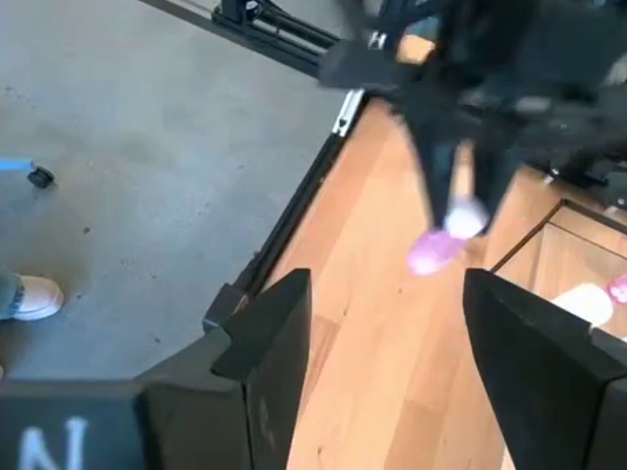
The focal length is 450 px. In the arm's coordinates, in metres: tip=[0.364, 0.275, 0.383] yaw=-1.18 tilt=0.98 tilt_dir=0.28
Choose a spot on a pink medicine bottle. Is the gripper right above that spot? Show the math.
Pink medicine bottle: at (435, 253)
Spot straight below the gripper: (277, 468)
Gap right in the image ≈ 0.081 m
Gap up in the image ≈ 0.105 m
Image right, in the arm's axes = (cos(yaw), sin(yaw)) = (cos(-1.18), sin(-1.18)) = (0.381, -0.925)
Image up, in the arm's axes = (-sin(yaw), cos(yaw)) = (0.925, 0.381)
Move = gap right × image right + gap up × image up = 0.081 × (0.381, -0.925) + 0.105 × (0.925, 0.381) = (0.128, -0.035) m
Goal = tip + move = (0.364, 0.275) + (0.128, -0.035) = (0.492, 0.240) m
Length of the move = √(0.128² + (-0.035)²) = 0.133 m
Lined up (within 0.02 m)? 0.133 ≥ 0.02, so no
